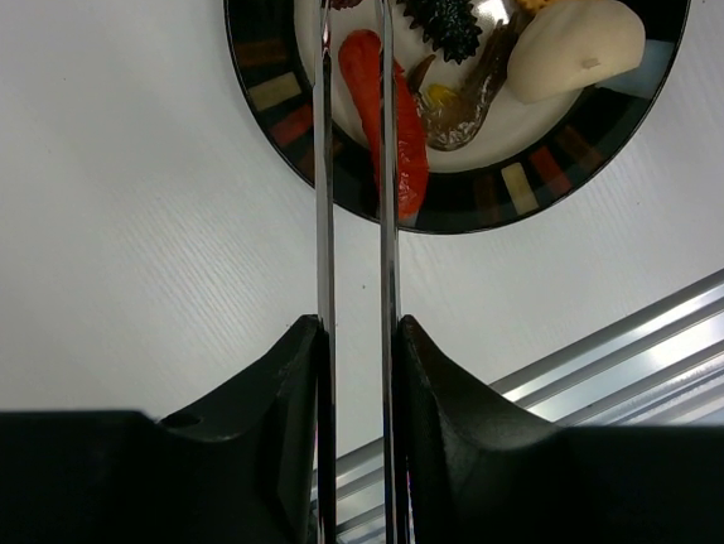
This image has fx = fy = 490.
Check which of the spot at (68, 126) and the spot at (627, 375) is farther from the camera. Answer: spot at (627, 375)
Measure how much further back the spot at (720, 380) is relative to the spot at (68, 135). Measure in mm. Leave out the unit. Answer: 59
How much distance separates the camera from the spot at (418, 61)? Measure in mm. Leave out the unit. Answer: 256
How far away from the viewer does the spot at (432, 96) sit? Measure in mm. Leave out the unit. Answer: 260
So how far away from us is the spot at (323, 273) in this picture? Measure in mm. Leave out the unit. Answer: 303
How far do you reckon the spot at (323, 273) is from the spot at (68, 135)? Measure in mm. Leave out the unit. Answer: 167
